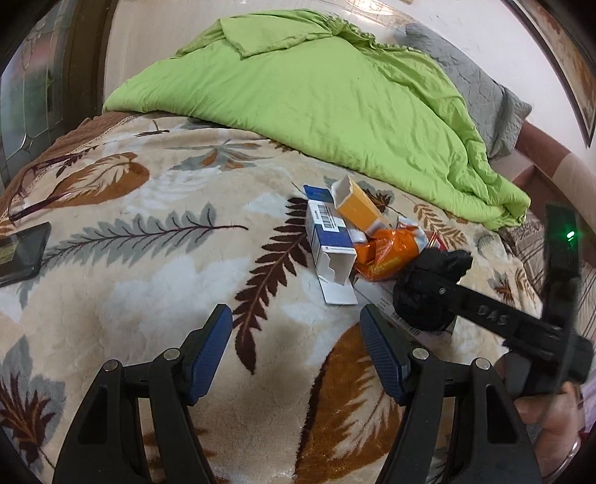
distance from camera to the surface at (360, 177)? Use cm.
43.4 cm.
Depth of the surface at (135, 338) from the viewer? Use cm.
11.6 cm.
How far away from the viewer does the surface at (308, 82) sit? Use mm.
400 mm.
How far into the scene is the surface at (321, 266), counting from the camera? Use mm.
205 mm.
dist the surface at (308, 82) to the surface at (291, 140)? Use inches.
6.0 in.
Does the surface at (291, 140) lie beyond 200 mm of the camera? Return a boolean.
True
